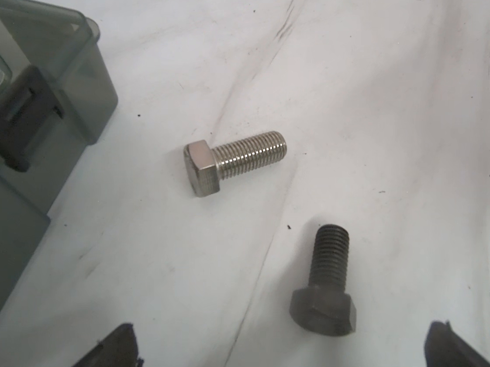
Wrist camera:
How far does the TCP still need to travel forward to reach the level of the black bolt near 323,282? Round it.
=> 1 in
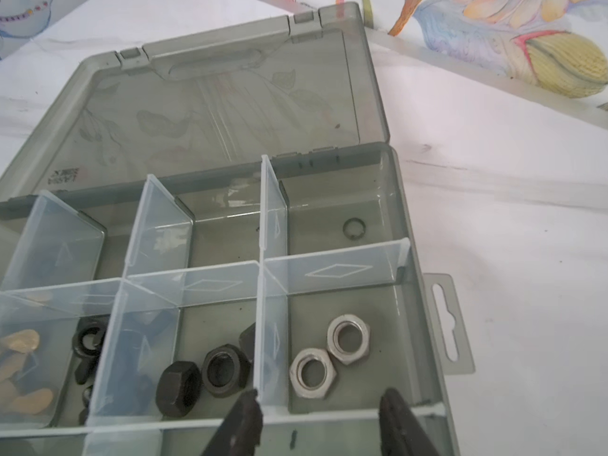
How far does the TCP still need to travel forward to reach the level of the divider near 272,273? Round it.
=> 3 in
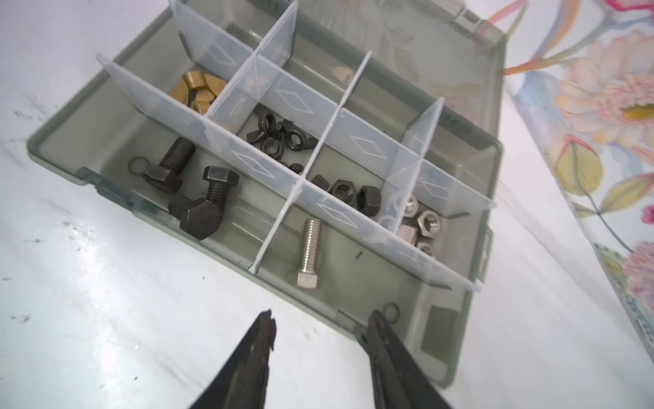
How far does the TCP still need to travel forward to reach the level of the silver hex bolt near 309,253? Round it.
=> 3 in
